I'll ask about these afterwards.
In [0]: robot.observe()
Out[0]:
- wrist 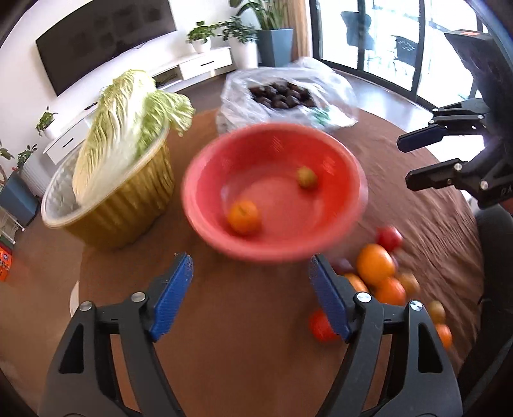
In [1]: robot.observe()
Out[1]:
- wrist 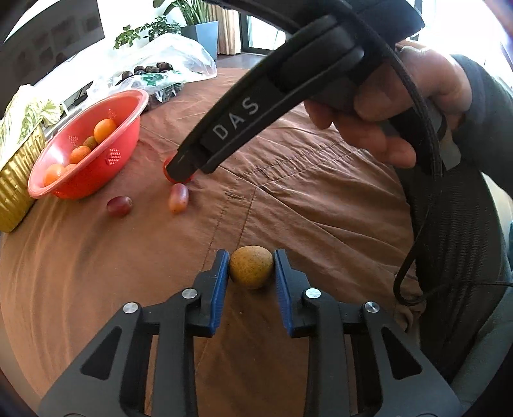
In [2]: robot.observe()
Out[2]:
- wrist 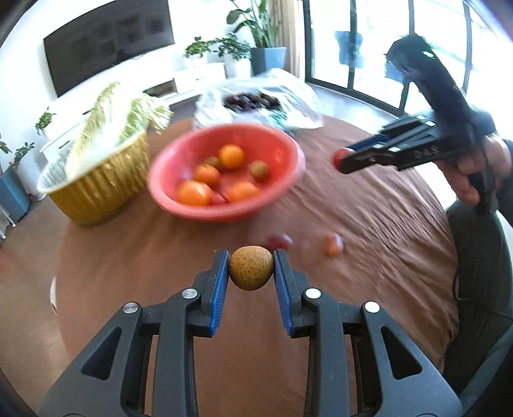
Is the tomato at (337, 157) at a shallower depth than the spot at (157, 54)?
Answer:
Yes
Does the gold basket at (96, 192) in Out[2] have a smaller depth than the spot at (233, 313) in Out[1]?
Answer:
No
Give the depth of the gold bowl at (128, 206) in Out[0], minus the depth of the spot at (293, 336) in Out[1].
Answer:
0.134 meters
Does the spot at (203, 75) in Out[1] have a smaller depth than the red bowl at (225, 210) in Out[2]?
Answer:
No
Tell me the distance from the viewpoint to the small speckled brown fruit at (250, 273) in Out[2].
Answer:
0.100 meters
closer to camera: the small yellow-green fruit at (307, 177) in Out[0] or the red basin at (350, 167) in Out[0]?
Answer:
The red basin
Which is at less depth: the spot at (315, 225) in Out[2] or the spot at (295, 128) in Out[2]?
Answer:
The spot at (315, 225) in Out[2]
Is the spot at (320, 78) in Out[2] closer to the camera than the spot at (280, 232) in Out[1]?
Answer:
No
